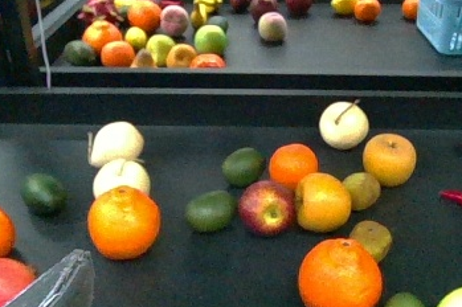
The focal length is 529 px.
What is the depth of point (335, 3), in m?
1.69
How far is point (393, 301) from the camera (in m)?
0.60
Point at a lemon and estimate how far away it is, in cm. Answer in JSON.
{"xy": [344, 3], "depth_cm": 168.2}
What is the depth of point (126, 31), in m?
1.63
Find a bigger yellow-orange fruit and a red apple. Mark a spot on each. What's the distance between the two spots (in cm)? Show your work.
Bigger yellow-orange fruit: at (323, 204), depth ~ 73.3 cm
Red apple: at (264, 208), depth ~ 73.0 cm
Difference in the image plane ~ 8.3 cm
Depth difference = 73.3 - 73.0 = 0.3 cm
Total distance = sqrt(difference in the image plane**2 + depth difference**2) = sqrt(8.3**2 + 0.3**2) = 8.3 cm
